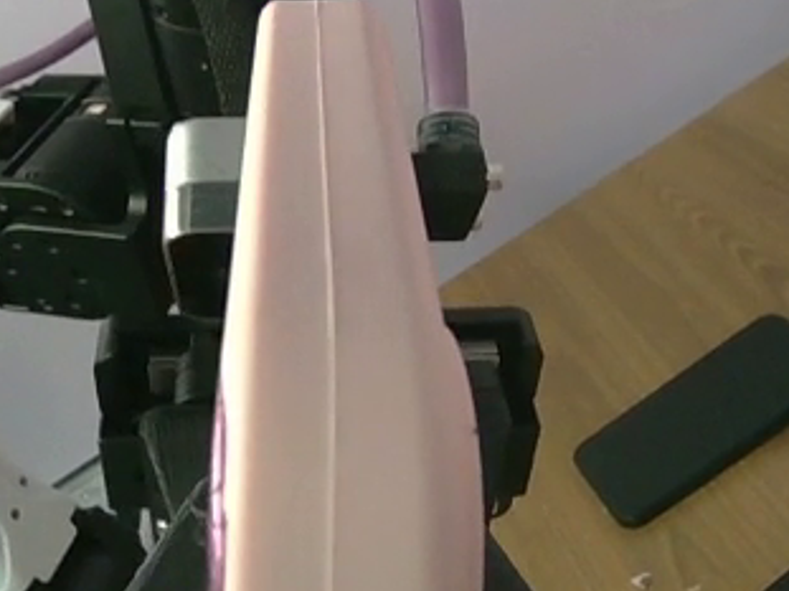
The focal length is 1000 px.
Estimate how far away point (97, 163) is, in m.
0.303
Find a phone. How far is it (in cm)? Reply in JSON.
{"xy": [769, 371], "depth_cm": 54.2}
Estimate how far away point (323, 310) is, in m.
0.068
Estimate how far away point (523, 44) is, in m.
0.815
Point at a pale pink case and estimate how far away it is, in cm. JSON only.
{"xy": [348, 528], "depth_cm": 5.7}
